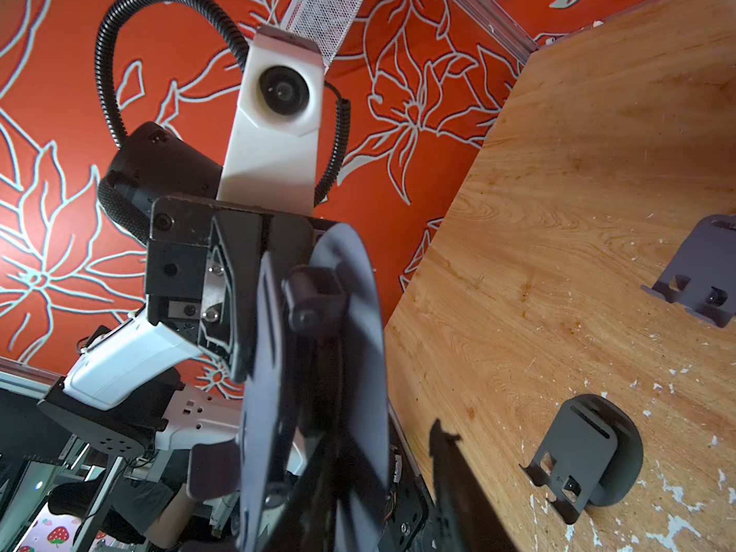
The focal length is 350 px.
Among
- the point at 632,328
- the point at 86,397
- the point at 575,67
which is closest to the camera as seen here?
the point at 632,328

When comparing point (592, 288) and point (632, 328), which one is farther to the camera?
point (592, 288)

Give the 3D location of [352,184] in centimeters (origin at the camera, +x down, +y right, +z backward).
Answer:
(-18.8, -3.1, -75.0)

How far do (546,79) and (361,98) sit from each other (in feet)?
1.173

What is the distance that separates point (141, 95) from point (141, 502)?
1249mm

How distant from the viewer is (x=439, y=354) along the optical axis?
1.901 feet

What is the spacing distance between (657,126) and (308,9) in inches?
21.47

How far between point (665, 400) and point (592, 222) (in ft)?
0.671

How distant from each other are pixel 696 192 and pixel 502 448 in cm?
31.9

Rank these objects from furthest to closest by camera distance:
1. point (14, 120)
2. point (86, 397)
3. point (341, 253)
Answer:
point (14, 120) → point (86, 397) → point (341, 253)

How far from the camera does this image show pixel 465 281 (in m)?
0.596

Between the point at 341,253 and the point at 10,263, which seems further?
the point at 10,263

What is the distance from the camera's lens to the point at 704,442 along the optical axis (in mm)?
252

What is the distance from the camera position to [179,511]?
4.235 feet

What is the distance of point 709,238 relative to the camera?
277mm

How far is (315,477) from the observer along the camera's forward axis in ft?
0.263

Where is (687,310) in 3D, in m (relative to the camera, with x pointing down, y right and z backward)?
(0.025, 0.255, -0.265)

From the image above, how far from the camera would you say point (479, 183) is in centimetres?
68.7

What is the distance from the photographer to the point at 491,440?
1.386 ft

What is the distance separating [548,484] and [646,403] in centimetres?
11.0

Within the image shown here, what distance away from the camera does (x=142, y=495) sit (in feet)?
4.186

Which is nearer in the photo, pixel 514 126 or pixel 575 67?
pixel 575 67

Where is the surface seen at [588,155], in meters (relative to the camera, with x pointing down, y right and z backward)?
(-0.156, 0.305, -0.456)
